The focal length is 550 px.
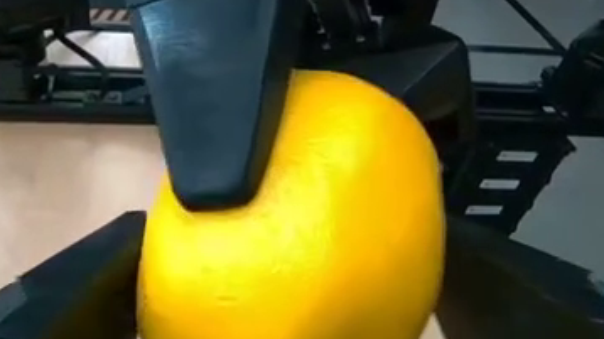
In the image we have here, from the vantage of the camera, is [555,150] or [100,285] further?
[555,150]

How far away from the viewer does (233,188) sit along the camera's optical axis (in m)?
0.077

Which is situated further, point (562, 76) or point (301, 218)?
point (562, 76)

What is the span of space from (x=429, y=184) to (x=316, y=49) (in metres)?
0.081

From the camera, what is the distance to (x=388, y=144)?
0.086 m

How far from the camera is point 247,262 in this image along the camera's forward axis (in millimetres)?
76

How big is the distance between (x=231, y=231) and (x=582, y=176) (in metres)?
2.368

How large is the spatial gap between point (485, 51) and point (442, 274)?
114.39 inches

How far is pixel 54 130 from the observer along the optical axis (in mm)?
496

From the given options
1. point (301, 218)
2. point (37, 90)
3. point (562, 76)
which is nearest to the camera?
point (301, 218)

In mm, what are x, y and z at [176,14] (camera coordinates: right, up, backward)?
(-20, 25, -85)

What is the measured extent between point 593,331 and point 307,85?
5.0cm

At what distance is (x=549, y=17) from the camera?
10.577ft

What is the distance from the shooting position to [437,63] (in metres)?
0.147

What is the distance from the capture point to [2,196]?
1.391ft

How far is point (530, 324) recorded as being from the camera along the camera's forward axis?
77 mm

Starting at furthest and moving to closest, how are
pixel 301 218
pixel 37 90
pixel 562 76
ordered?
pixel 562 76 → pixel 37 90 → pixel 301 218

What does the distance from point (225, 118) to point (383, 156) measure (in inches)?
0.97

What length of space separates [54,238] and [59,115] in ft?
0.481

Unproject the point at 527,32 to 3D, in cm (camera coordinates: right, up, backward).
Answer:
(119.6, 73.9, -307.9)

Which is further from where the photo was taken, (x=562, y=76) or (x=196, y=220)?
(x=562, y=76)

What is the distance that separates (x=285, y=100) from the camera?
8.5cm

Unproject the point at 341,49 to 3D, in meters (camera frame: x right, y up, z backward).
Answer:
(0.011, 0.035, -0.161)
